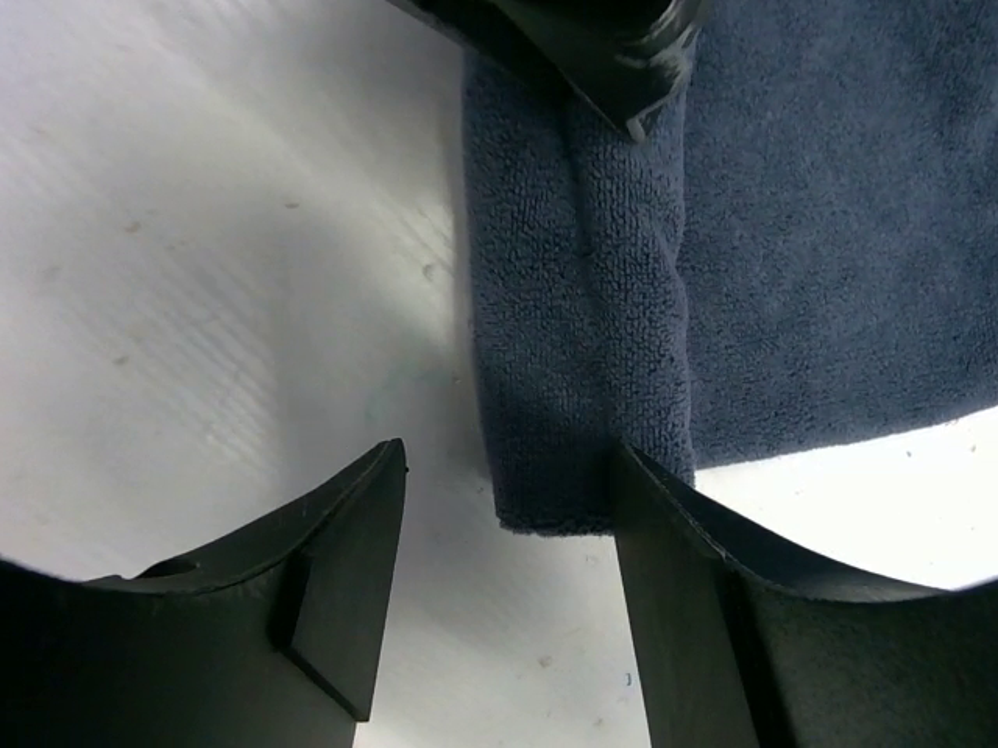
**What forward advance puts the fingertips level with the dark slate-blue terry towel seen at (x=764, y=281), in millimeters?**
About 52 millimeters

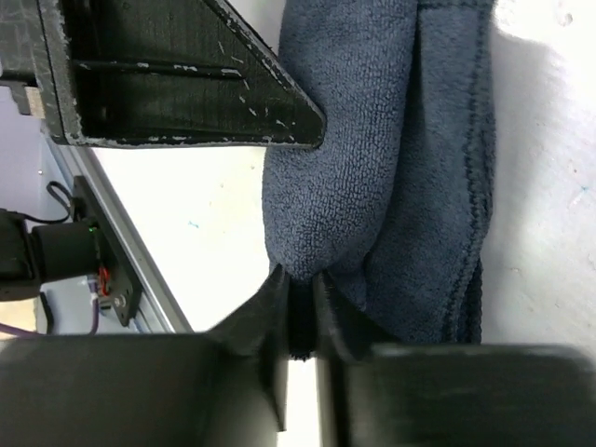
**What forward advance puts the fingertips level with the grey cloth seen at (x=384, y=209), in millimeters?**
About 12 millimeters

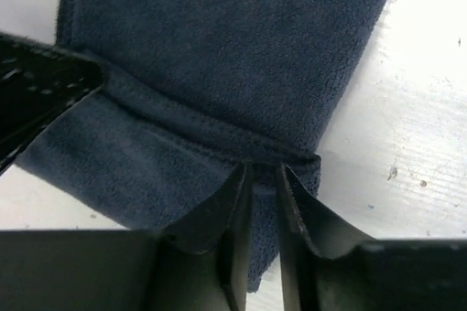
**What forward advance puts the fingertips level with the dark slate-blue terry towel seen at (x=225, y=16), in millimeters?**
About 62 millimeters

